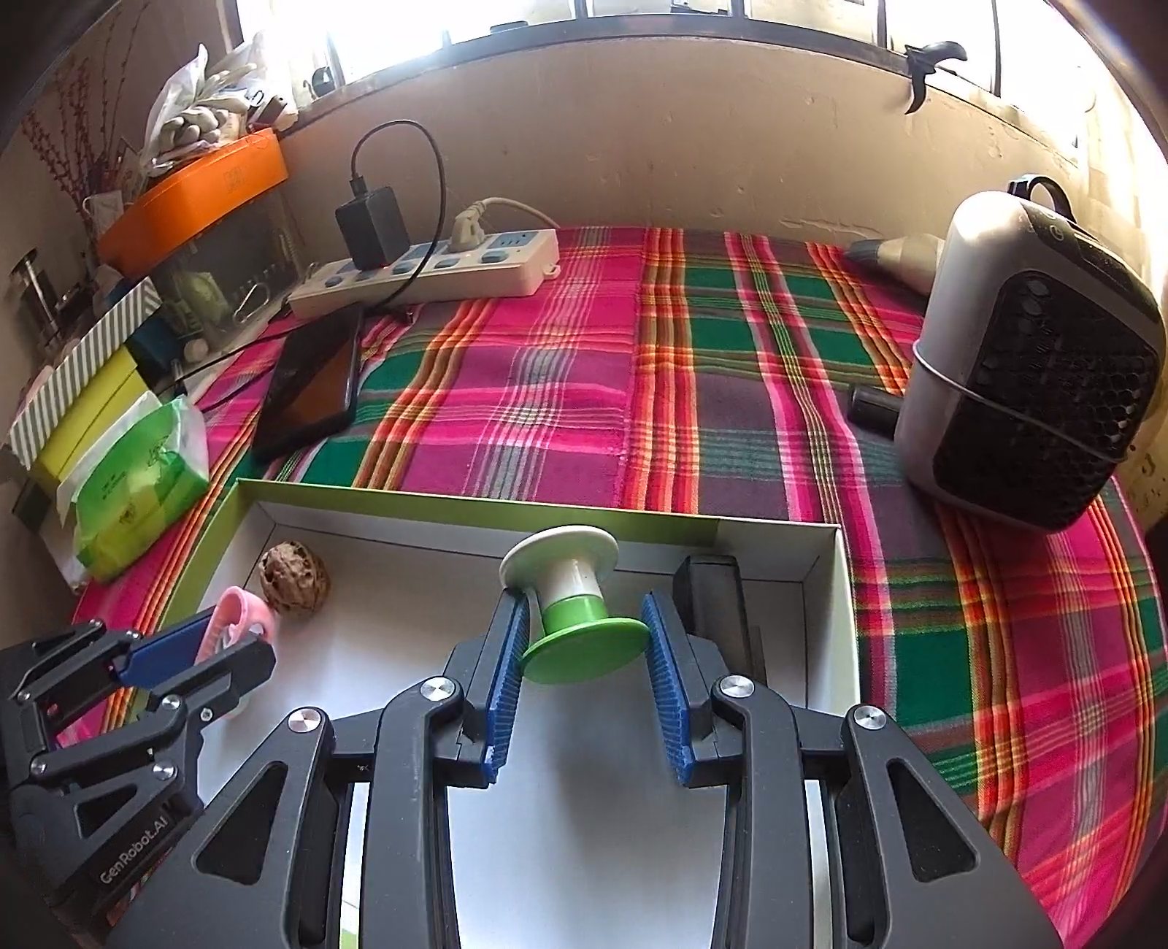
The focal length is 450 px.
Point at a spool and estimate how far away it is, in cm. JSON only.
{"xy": [582, 644], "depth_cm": 9.9}
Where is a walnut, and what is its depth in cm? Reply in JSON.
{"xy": [293, 578], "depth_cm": 14.2}
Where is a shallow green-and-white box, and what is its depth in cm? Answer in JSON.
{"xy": [585, 844], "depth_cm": 10.0}
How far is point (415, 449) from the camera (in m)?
0.20
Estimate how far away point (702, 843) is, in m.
0.10
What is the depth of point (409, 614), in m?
0.15
